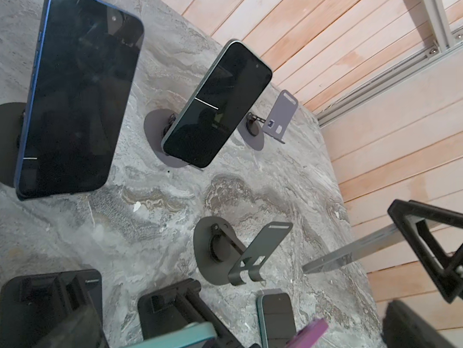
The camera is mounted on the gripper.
<question>If the camera rolled a half turn around its lens axis, which side of the image would the blue phone at (80,91) be on, left or right?</question>
<answer>Right.</answer>
<question>If the blue phone at (80,91) gets towed away from the middle of the image, which side goes first, right or left?</question>
<answer>Left.</answer>
